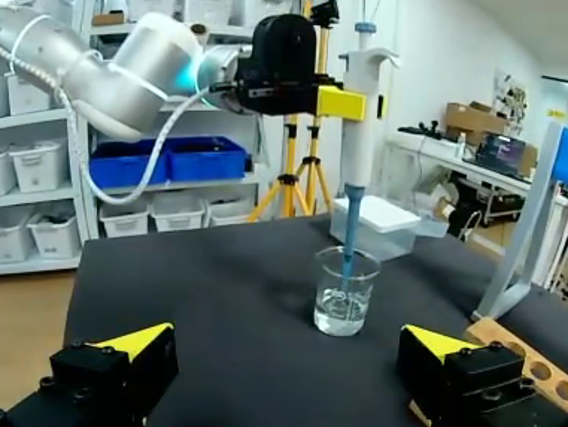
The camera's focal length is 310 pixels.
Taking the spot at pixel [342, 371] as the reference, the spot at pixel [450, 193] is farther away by two hundred fifty-five centimetres.
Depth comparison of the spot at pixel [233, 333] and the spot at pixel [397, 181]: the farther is the spot at pixel [397, 181].
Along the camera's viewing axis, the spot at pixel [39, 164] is one hundred twenty-four centimetres out.
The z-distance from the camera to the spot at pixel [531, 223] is twenty-nine centimetres.
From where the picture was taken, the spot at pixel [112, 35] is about one hundred twenty-nine centimetres away.
